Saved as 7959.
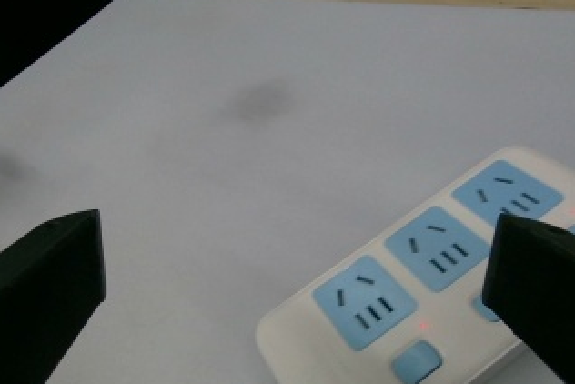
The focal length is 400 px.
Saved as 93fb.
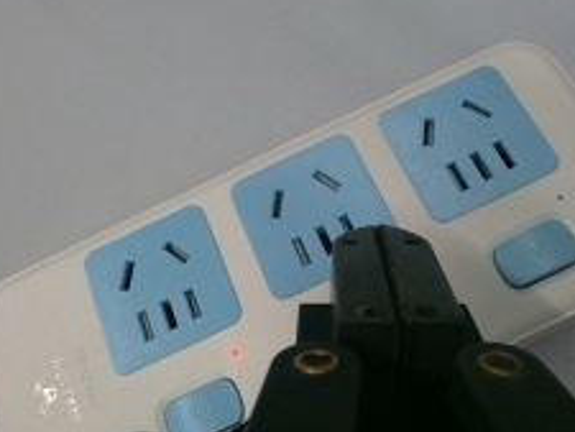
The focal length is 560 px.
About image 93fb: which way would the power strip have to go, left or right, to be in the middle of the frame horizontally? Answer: right
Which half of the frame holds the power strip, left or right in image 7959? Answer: right
